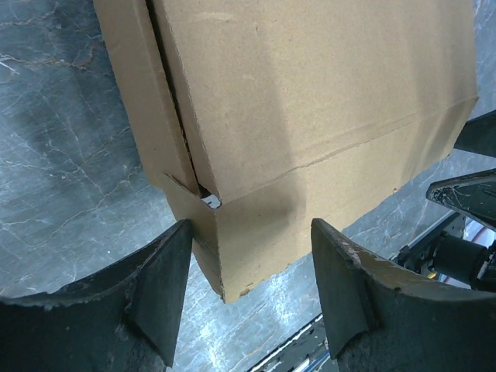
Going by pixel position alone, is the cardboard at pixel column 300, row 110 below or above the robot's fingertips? above
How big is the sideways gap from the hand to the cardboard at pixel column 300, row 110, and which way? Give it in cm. right by 2.3
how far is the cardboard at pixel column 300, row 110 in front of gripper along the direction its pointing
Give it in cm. 2.8
